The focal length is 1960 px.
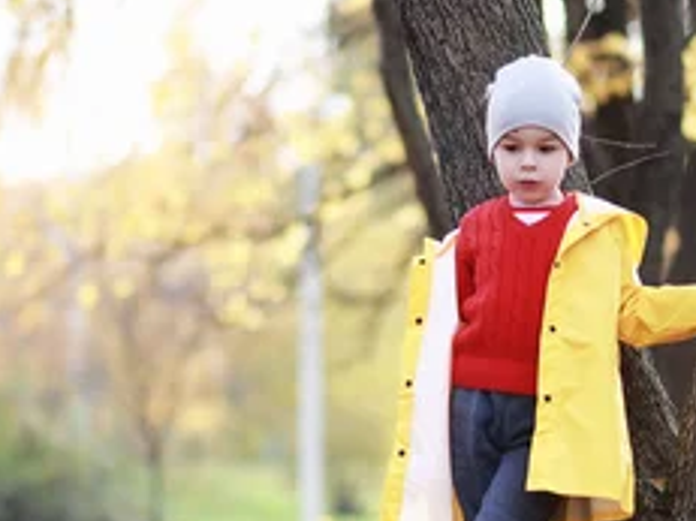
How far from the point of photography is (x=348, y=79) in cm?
1721

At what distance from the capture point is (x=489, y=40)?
18.0 ft

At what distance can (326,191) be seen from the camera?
1584 centimetres

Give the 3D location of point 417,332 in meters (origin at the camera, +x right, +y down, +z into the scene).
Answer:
(0.19, 0.20, 5.30)

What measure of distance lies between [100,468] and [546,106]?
65.7 feet

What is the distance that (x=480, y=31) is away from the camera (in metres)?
5.50

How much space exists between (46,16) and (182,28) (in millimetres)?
2701

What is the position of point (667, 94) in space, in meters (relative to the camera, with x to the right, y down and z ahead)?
(1.49, -0.77, 9.14)

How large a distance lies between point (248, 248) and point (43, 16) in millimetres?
4685

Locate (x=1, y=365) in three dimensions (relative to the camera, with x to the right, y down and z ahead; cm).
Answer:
(-671, 205, 3830)

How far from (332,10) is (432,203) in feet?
17.1

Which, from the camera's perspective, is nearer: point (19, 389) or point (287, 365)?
point (19, 389)

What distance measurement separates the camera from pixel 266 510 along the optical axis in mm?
40509

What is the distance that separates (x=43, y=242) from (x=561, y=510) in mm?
11278

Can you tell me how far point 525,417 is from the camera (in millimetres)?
5122

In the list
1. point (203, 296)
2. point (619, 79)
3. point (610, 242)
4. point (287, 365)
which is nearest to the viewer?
point (610, 242)

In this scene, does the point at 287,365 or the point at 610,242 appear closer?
the point at 610,242

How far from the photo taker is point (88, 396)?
3788 centimetres

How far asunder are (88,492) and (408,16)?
63.5 feet

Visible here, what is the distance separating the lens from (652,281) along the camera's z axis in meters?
9.06

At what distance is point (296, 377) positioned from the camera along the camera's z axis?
1382 inches

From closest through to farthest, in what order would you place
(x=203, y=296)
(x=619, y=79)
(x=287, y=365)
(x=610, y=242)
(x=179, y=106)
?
1. (x=610, y=242)
2. (x=619, y=79)
3. (x=179, y=106)
4. (x=203, y=296)
5. (x=287, y=365)
